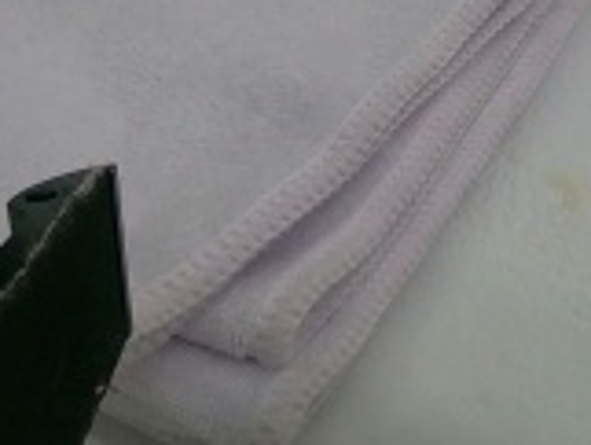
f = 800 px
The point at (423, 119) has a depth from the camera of 16 cm.
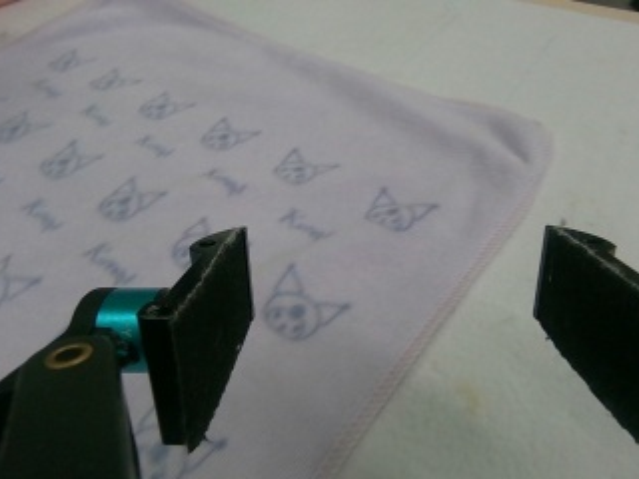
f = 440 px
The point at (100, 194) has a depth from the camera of 22 cm.
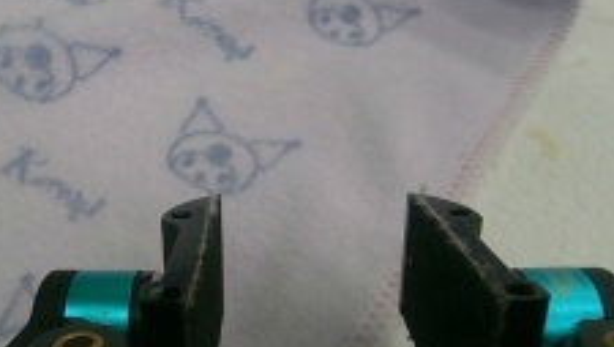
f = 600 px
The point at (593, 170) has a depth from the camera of 15 cm.
